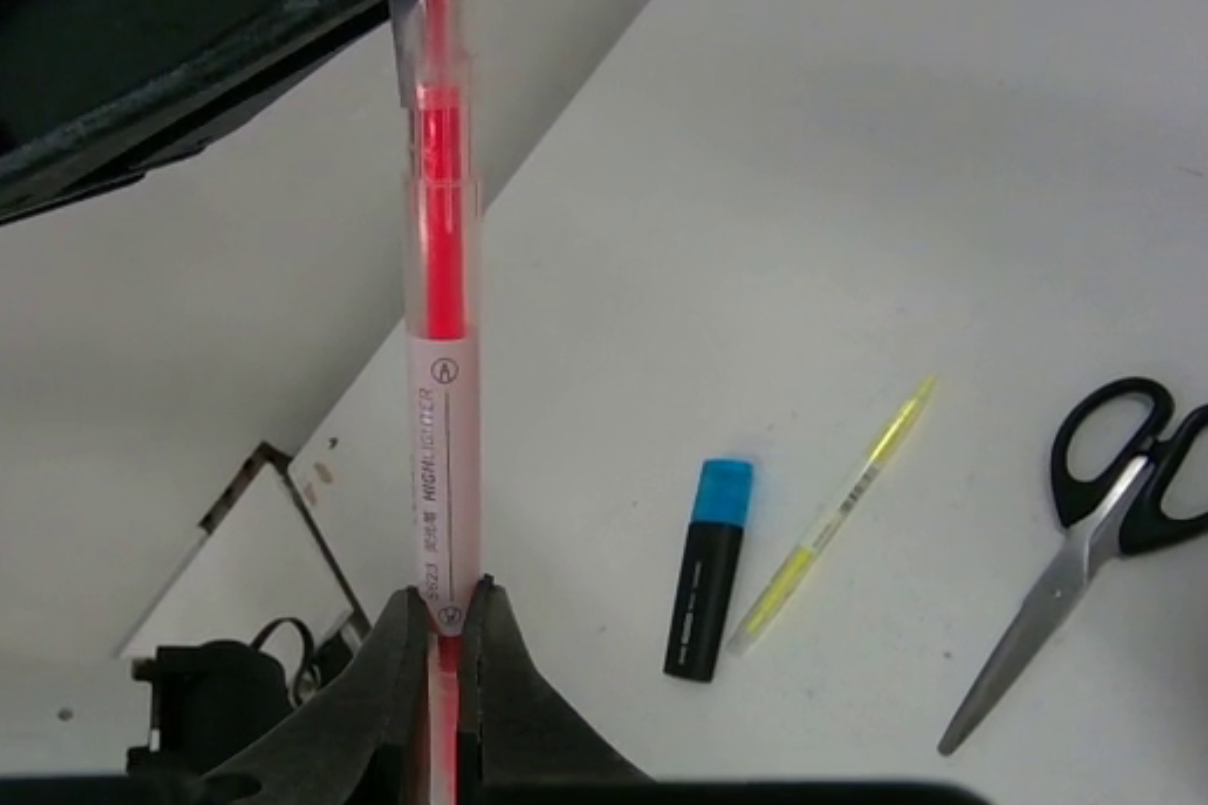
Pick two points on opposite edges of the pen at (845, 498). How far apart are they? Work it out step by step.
True span: about 14.7 cm
Edges: (735, 651), (932, 378)
Span in pixels = sqrt((932 - 735)^2 + (651 - 378)^2) = 337 px
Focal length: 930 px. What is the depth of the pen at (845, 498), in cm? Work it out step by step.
Distance = focal length * true span / span in pixels = 930 * 14.7 / 337 = 40.6 cm
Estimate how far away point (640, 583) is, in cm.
46.1
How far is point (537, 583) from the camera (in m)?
0.507
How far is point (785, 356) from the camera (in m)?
0.455
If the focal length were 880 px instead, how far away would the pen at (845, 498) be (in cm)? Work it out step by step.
Distance = focal length * true span / span in pixels = 880 * 14.7 / 337 = 38.4 cm
